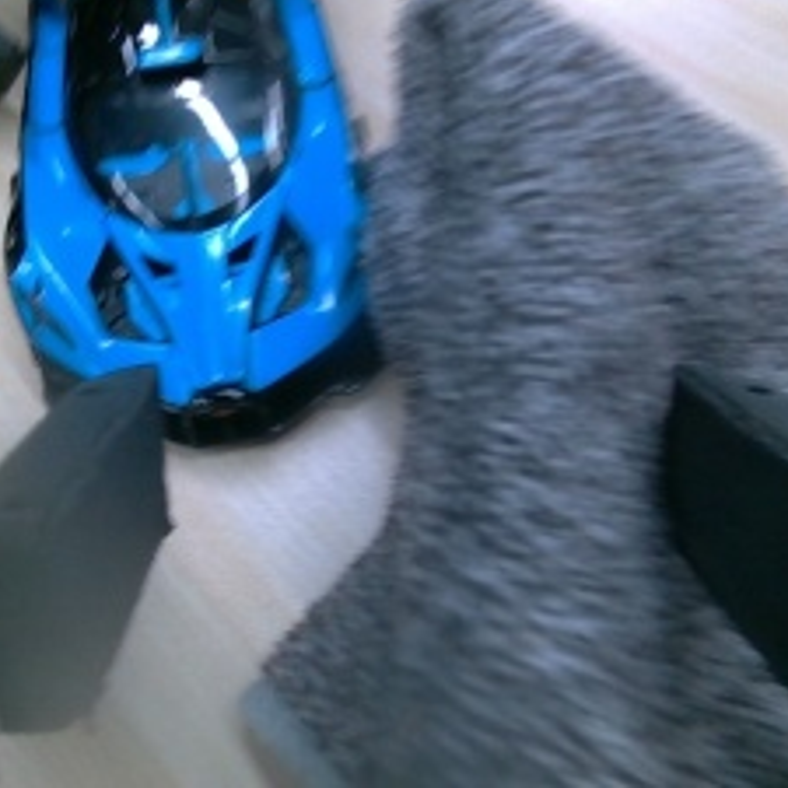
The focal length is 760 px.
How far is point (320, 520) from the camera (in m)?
0.131
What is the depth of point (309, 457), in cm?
13.6
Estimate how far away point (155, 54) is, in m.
0.146
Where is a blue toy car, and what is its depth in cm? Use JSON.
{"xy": [183, 225], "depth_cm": 13.3}
